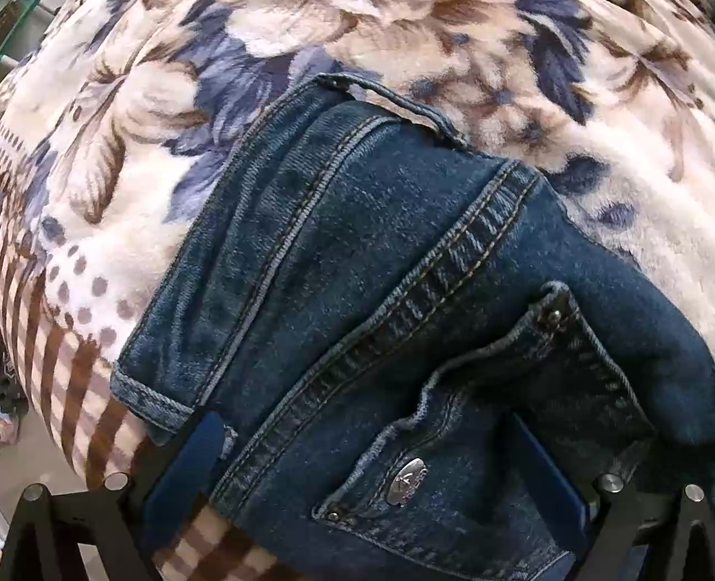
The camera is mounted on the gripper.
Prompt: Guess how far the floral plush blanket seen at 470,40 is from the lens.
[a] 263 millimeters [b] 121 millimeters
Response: [b] 121 millimeters

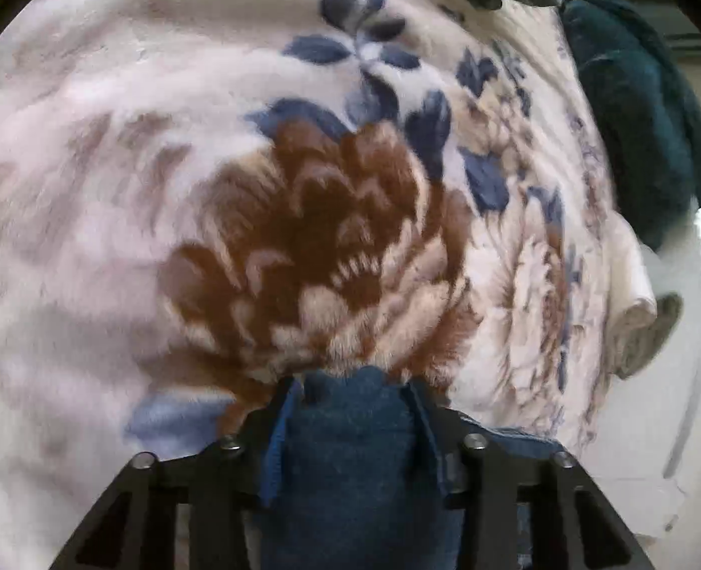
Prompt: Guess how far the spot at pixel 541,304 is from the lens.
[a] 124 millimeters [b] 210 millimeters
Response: [b] 210 millimeters

